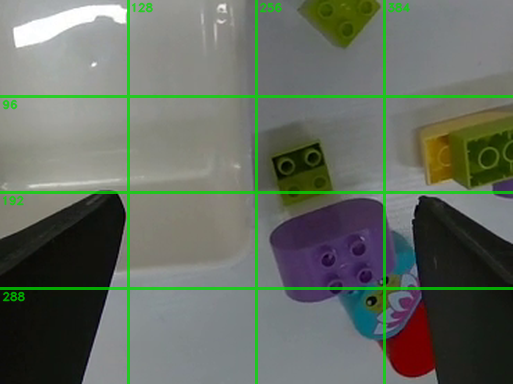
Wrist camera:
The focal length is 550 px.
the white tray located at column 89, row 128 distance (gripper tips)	18.8cm
